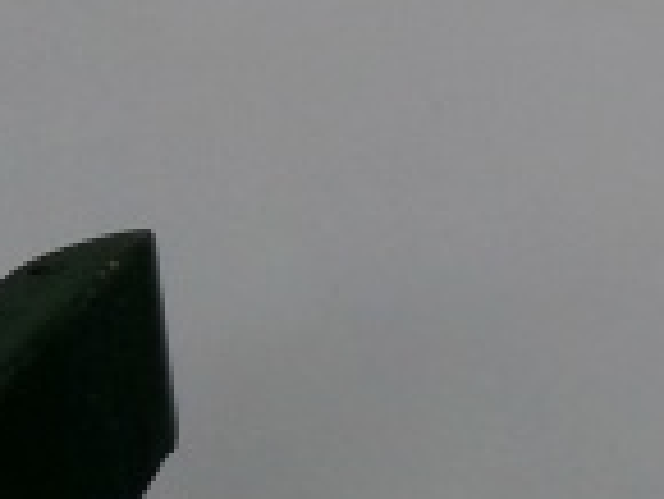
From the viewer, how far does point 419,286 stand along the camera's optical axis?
23.2 centimetres

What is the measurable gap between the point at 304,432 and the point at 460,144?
10.2 centimetres

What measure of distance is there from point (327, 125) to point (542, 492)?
0.411 feet

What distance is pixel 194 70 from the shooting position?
0.974 feet

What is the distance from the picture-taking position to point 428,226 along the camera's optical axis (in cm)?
24.7

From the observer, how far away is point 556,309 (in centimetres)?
22.6

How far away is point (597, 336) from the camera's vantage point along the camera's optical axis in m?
0.220

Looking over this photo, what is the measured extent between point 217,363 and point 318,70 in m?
0.112

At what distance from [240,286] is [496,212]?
0.218 feet

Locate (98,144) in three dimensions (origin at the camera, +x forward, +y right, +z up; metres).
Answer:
(0.273, -0.059, 0.028)

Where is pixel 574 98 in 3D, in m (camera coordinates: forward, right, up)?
(0.286, 0.072, 0.045)

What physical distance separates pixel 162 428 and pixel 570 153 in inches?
7.59

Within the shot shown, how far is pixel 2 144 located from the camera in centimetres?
27.3

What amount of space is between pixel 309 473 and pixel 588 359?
66 millimetres

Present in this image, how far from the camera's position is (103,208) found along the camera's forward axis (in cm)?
25.4

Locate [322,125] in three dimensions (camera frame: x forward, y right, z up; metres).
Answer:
(0.277, -0.001, 0.034)

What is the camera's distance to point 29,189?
0.260m

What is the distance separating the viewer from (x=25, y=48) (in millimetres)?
306
